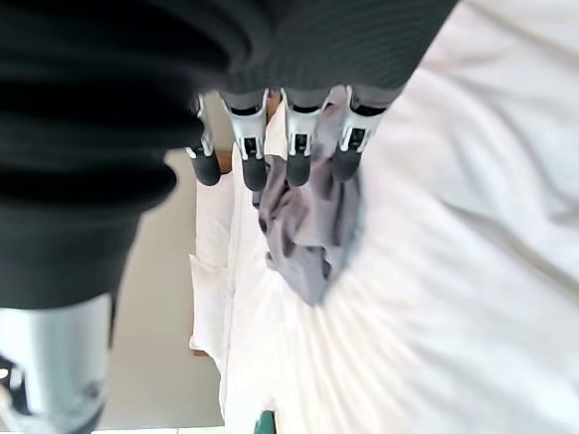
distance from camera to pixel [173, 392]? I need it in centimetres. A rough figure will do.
191 centimetres.
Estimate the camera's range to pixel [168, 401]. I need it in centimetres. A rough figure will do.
191 centimetres.
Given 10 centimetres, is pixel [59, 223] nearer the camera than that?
Yes.
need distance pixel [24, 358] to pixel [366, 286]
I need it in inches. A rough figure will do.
11 inches.
